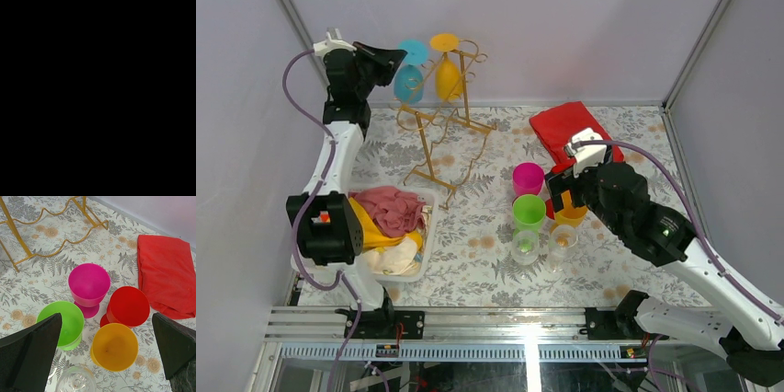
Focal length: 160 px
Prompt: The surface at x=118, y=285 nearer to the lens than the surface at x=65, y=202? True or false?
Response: true

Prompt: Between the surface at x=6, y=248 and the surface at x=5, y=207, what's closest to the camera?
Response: the surface at x=5, y=207

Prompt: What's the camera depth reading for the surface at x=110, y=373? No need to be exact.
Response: 412 mm

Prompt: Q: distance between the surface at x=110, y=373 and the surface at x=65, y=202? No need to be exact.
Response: 629 mm

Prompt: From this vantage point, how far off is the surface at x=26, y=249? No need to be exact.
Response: 476 mm

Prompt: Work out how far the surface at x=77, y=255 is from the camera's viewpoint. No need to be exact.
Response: 542 mm

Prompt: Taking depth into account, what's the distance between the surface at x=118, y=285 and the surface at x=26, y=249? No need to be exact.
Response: 297 mm

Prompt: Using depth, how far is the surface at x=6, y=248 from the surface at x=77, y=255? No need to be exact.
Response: 225 mm

